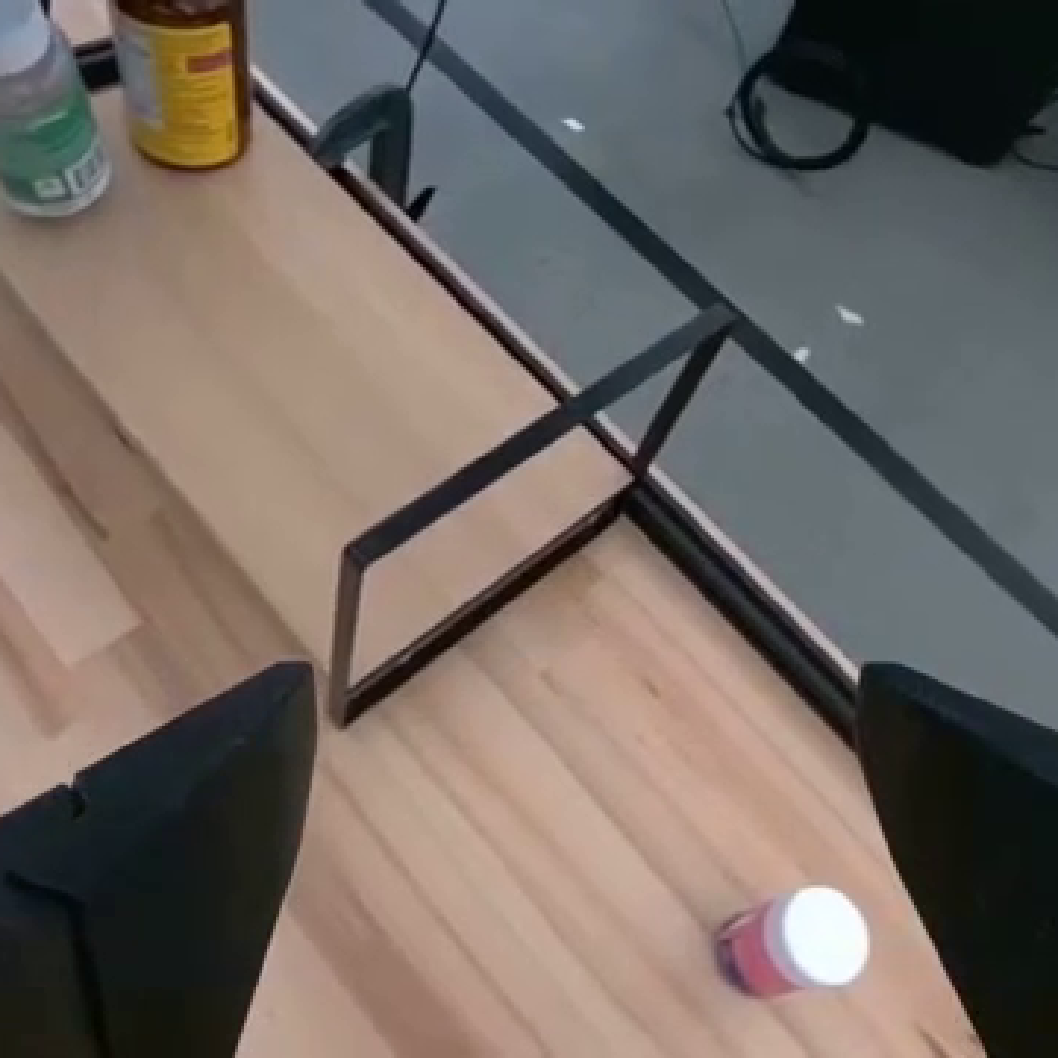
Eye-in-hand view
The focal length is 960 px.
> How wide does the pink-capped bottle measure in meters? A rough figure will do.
0.04
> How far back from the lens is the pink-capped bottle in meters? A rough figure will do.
0.38
